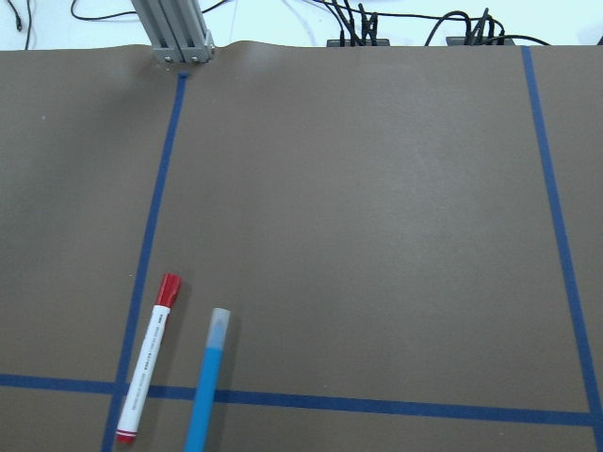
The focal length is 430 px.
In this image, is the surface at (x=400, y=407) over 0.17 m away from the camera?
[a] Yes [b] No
a
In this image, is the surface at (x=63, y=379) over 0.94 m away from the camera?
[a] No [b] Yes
a
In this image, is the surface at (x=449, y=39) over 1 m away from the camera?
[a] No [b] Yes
a
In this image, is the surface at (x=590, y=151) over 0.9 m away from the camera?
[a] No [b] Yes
a
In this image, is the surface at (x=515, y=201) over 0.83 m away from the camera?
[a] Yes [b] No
b
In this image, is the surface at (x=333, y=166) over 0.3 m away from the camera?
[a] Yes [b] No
a
